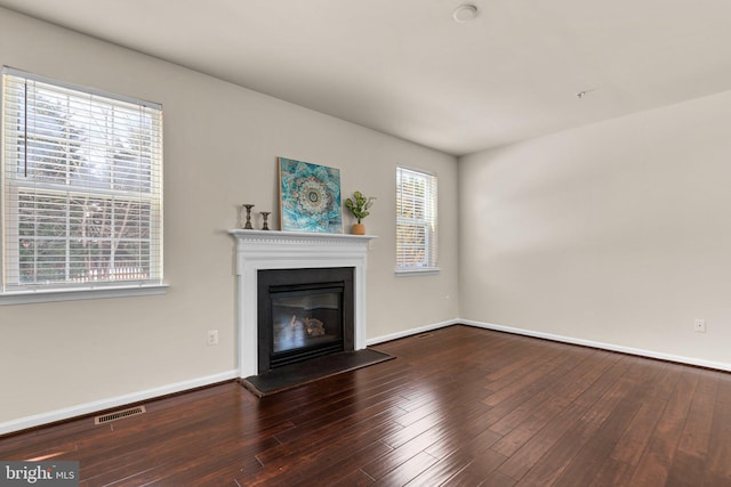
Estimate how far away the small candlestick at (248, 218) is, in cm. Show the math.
Edge pixels: (248, 203), (248, 229)
True size ≈ 23.1 cm
Size in the image = 229 - 203 = 26 px
Focal length ≈ 340 px
Distance = focal length × true size / size in the image = 340 × 23.1 / 26 = 302.1 cm
